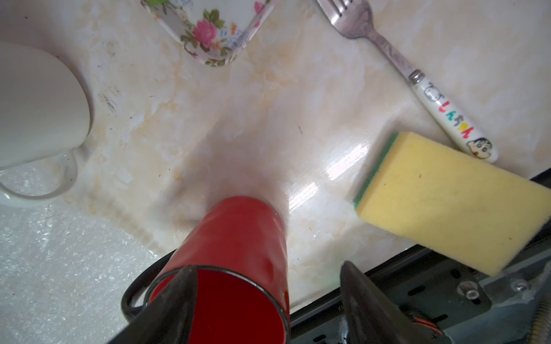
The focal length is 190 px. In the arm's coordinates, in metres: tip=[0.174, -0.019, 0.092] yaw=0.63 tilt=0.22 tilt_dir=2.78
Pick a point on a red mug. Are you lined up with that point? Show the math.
Red mug: pixel (238, 238)
Where the gripper would land: (282, 196)
Offset right in the picture: about -0.026 m
Offset up in the picture: about -0.005 m
Picture right, in the arm's axes = (cos(yaw), sin(yaw)) = (cos(0.63), sin(0.63)) = (0.808, 0.589)
Picture up, in the arm's axes = (-sin(yaw), cos(yaw)) = (-0.589, 0.808)
Move = offset right * picture right + offset up * picture up = -0.026 * (0.808, 0.589) + (-0.005) * (-0.589, 0.808) = (-0.018, -0.019) m
Target = tip + move = (0.174, -0.019) + (-0.018, -0.019) = (0.156, -0.038) m
Distance to move = sqrt((-0.018)^2 + (-0.019)^2) = 0.026 m
Lined up (within 0.02 m)? 0.026 >= 0.02, so no
